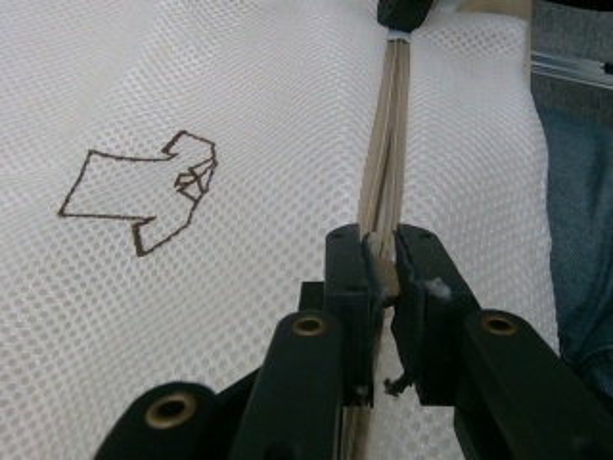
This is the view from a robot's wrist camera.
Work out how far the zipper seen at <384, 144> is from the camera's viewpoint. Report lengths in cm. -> Looks like 18.6 cm.
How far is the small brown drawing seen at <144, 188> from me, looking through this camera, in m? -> I'd say 0.191 m.
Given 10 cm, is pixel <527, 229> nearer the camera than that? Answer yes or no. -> no
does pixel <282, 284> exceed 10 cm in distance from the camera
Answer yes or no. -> yes
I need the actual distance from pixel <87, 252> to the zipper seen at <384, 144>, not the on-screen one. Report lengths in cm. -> 13.3 cm or so.
